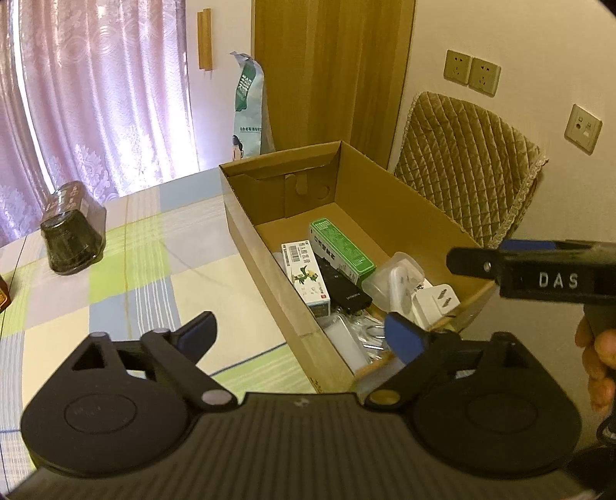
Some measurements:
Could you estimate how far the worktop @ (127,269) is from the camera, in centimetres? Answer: It's about 39.8 centimetres away.
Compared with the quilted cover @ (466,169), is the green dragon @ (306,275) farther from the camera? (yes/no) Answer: no
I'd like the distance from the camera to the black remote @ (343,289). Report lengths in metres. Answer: 0.345 metres.
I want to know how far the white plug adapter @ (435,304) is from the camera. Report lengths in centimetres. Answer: Around 30.6 centimetres.
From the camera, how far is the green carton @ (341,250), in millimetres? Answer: Close to 373 millimetres.
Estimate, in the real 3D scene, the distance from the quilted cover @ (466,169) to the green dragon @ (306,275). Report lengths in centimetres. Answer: Roughly 56.9 centimetres.
